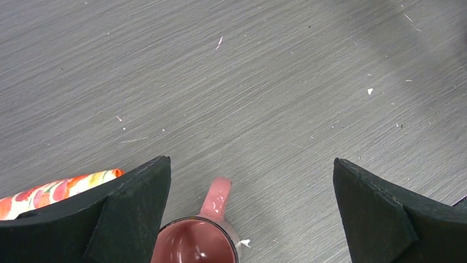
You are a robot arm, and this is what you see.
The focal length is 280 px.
Input: If the orange floral cloth @ (46, 194) were knocked straight sideways toward the farther of the photo's left and right edges, which edge would it head for, left or right?
Output: right
Input: Cutting the print down the middle and keeping only the right piece, would you still have most of the orange floral cloth @ (46, 194)?
Output: no
